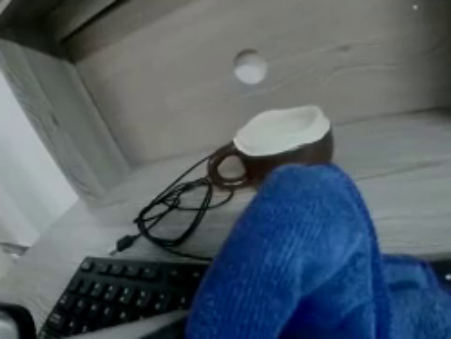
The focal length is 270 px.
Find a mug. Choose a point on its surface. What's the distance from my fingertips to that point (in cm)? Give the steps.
Where the fingertips would meet: pixel (213, 308), depth ≈ 10.7 cm
Mug: pixel (274, 138), depth ≈ 25.7 cm
Ahead = object depth − fingertip depth = 25.7 − 10.7 = 15.0 cm
Right of the fingertips ≈ 4.9 cm
Down from the fingertips ≈ -9.3 cm
Straight-line distance = √(ahead² + right² + down²) = √(15.0² + 4.9² + (-9.3)²) = 18.3 cm
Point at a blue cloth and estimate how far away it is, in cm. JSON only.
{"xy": [303, 267], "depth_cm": 7.8}
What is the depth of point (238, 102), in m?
0.412
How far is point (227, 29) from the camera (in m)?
0.352
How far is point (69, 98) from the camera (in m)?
0.440
